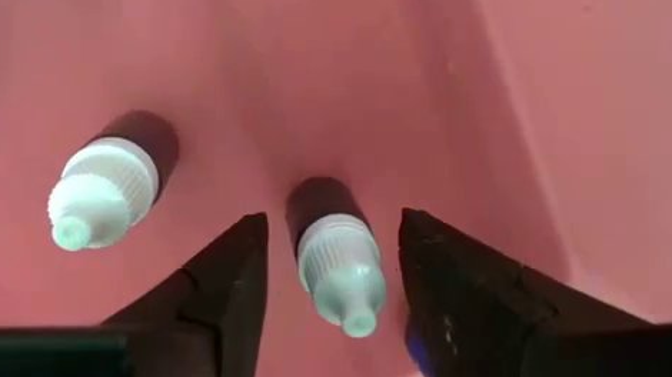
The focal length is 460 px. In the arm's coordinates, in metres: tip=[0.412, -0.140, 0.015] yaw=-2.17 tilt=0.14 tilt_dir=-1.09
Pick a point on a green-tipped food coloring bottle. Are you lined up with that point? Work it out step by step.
Green-tipped food coloring bottle: at (336, 266)
Where the gripper would land: (329, 222)
Error right in the image ≈ -0.004 m
Error up in the image ≈ 0.002 m
Image right, in the arm's axes = (cos(yaw), sin(yaw)) = (cos(-2.17), sin(-2.17)) = (-0.564, -0.826)
Image up, in the arm's axes = (-sin(yaw), cos(yaw)) = (0.826, -0.564)
Move = error right × image right + error up × image up = -0.004 × (-0.564, -0.826) + 0.002 × (0.826, -0.564) = (0.004, 0.002) m
Goal = tip + move = (0.412, -0.140) + (0.004, 0.002) = (0.416, -0.138) m
Length of the move = √(0.004² + 0.002²) = 0.004 m
Lined up (within 0.02 m)? 0.004 < 0.02, so yes
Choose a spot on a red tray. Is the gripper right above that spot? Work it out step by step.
Red tray: at (569, 50)
Where the gripper would land: (329, 222)
Error right in the image ≈ 0.064 m
Error up in the image ≈ 0.040 m
Image right, in the arm's axes = (cos(yaw), sin(yaw)) = (cos(-2.17), sin(-2.17)) = (-0.564, -0.826)
Image up, in the arm's axes = (-sin(yaw), cos(yaw)) = (0.826, -0.564)
Move = error right × image right + error up × image up = 0.064 × (-0.564, -0.826) + 0.040 × (0.826, -0.564) = (-0.003, -0.075) m
Goal = tip + move = (0.412, -0.140) + (-0.003, -0.075) = (0.409, -0.215) m
Length of the move = √((-0.003)² + (-0.075)²) = 0.075 m
Lined up (within 0.02 m)? 0.075 ≥ 0.02, so no
